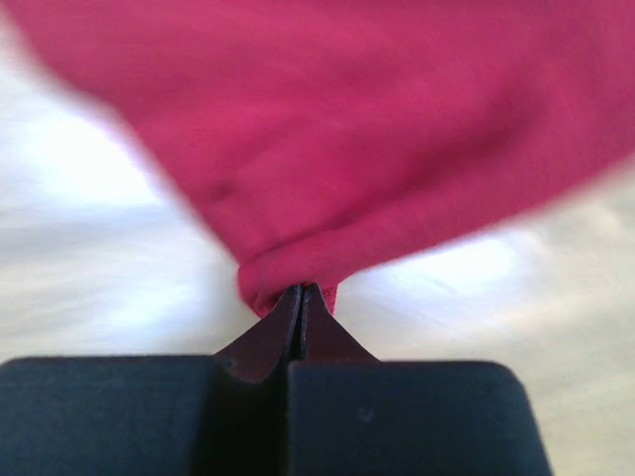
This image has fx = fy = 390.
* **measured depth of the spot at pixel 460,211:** 158 millimeters
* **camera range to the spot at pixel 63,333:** 157 millimeters
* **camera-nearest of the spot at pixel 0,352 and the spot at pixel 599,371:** the spot at pixel 0,352
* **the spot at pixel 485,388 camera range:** 32 millimeters
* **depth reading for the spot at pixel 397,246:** 159 millimeters
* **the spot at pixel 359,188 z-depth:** 157 millimeters
